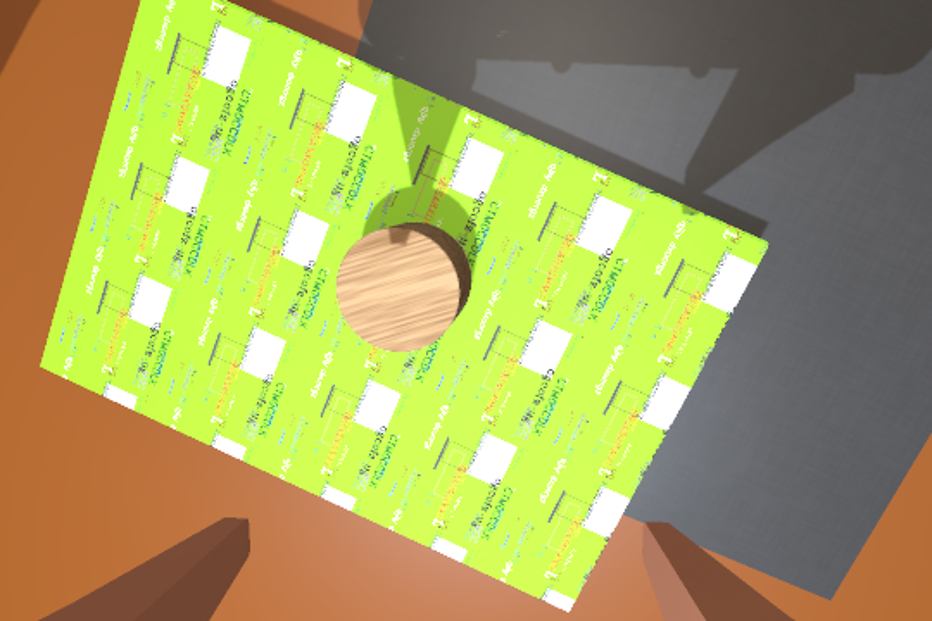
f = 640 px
**Question:** whats the distance to the cylinder from the gripper fingers
**Answer:** about 11.1 cm

**Question:** Relative to my fingertips, how far to the side is the book?
**Answer:** left: 8.3 cm

**Question:** The book — depth?
**Answer:** about 26.1 cm

**Question:** I need to point straight at the spot at x=277, y=154. How much left/right, how much up/down?
**Answer:** left: 7.4 cm, up: 8.4 cm

